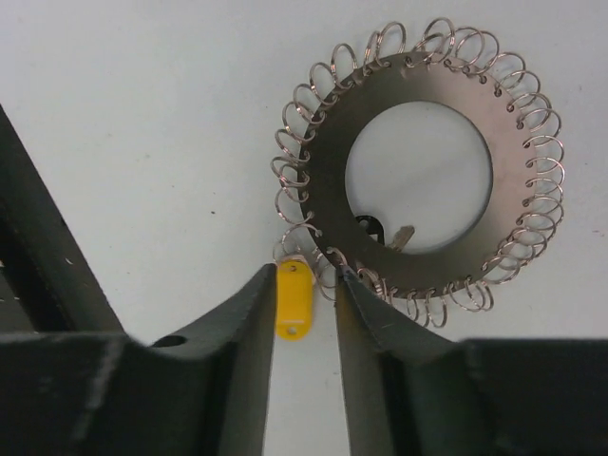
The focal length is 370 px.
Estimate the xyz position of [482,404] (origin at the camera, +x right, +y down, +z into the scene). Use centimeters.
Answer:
(1.5, 1.5, 3.1)

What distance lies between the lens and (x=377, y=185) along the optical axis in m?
0.214

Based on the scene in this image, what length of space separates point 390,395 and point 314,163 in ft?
0.553

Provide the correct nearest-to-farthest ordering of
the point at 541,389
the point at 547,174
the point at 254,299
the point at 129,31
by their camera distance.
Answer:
the point at 541,389 < the point at 254,299 < the point at 129,31 < the point at 547,174

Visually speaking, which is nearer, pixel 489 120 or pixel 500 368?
pixel 500 368

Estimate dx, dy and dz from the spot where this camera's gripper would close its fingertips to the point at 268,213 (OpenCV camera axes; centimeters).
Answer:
(-2.2, -2.7, 6.3)

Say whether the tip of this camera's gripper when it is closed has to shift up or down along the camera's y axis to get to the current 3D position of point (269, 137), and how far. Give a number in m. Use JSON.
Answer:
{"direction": "up", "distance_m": 0.069}

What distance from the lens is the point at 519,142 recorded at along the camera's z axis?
217 mm

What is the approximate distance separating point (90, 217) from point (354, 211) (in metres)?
0.149

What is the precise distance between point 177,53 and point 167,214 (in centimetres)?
8.7

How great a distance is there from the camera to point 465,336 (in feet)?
0.752

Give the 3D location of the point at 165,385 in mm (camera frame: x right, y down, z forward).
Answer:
(-16, 18, 43)

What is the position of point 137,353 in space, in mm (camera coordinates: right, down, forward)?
(-17, 12, 36)

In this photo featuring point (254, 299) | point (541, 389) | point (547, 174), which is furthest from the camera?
point (547, 174)

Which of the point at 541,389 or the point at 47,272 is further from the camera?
the point at 47,272

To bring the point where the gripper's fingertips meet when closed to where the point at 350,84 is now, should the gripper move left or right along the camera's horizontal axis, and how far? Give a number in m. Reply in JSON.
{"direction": "right", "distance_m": 0.024}

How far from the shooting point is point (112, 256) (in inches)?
8.25

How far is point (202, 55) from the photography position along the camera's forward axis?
0.200 m

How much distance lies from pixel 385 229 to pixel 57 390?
0.650 feet

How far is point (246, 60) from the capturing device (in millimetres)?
202

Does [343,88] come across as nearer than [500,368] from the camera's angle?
No

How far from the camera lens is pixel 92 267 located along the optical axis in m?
0.209

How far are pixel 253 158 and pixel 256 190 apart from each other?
0.71 inches

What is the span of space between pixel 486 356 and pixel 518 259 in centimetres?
22.3

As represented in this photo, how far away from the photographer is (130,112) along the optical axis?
0.201 meters

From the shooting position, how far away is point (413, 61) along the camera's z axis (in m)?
0.207

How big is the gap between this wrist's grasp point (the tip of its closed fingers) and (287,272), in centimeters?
6.1
